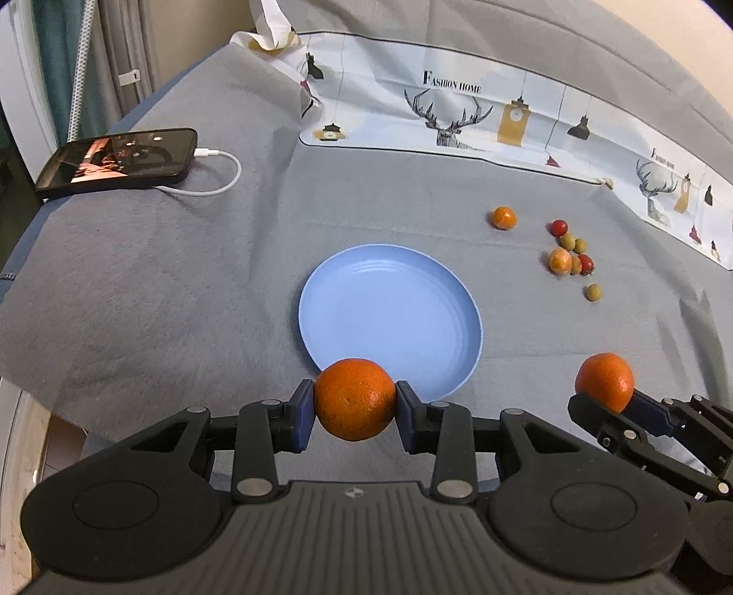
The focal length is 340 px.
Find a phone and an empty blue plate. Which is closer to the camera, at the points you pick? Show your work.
Phone: at (119, 161), depth ≈ 22.6 cm
Empty blue plate: at (389, 294), depth ≈ 38.8 cm
Comparison: 22.6 < 38.8
Answer: phone
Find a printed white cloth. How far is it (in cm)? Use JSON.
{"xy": [458, 110], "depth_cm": 59.9}
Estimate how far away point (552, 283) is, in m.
0.45
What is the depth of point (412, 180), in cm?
52.8
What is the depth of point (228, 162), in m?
0.30
